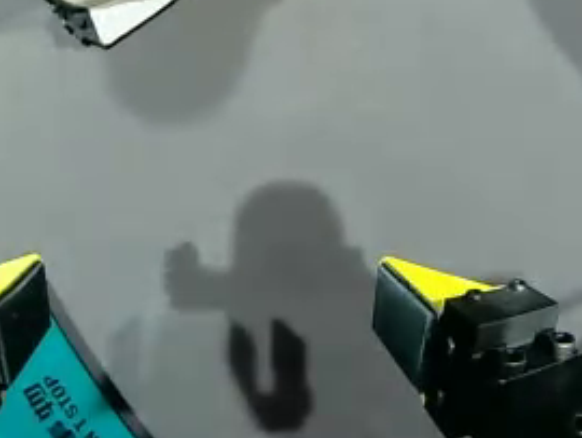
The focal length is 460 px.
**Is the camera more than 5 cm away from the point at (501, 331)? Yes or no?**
Yes.

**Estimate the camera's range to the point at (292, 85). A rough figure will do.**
About 32 cm.

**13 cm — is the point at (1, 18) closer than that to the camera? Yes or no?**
No.

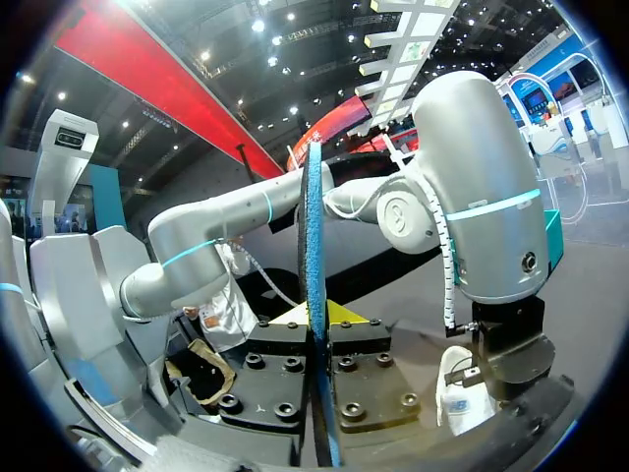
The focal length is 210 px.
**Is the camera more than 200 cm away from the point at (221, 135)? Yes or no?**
Yes.

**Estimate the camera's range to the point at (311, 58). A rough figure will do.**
About 437 cm.

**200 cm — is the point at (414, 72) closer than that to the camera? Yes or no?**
No.

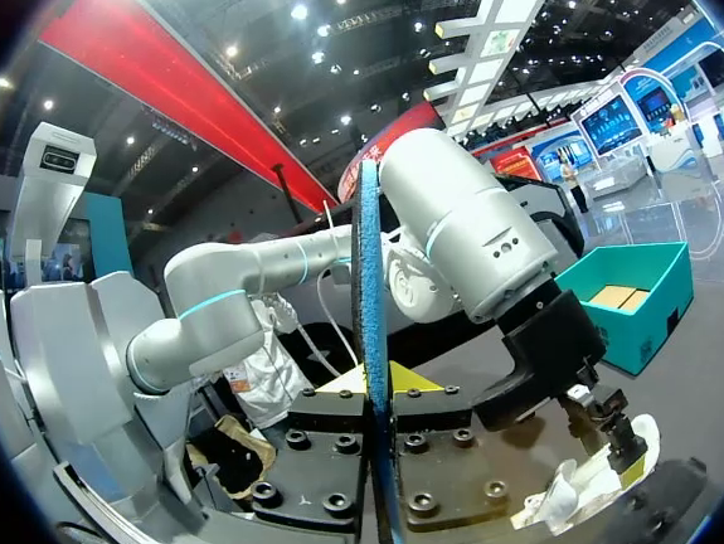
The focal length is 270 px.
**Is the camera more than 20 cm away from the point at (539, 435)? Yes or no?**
Yes.

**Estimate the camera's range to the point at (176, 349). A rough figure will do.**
About 32 cm.

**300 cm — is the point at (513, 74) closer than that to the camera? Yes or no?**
No.

